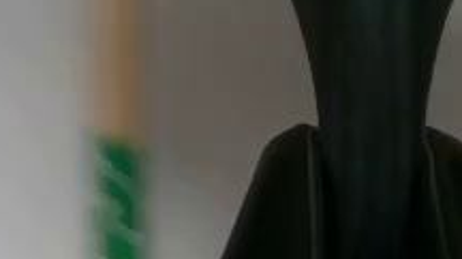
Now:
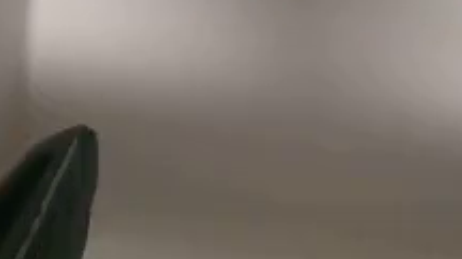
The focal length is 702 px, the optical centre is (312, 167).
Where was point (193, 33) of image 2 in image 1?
out of view
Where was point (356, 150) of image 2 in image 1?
out of view
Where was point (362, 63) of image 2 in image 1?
out of view
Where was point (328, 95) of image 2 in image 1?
out of view
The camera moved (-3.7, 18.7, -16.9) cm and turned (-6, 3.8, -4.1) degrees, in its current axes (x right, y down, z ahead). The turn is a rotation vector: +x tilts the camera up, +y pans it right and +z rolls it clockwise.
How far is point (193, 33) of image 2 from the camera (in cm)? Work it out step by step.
Match in image 1: out of view, so can't triangulate
Estimated depth ≈ 37.2 cm
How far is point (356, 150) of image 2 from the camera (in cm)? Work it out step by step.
Match in image 1: out of view, so can't triangulate
Estimated depth ≈ 37.1 cm
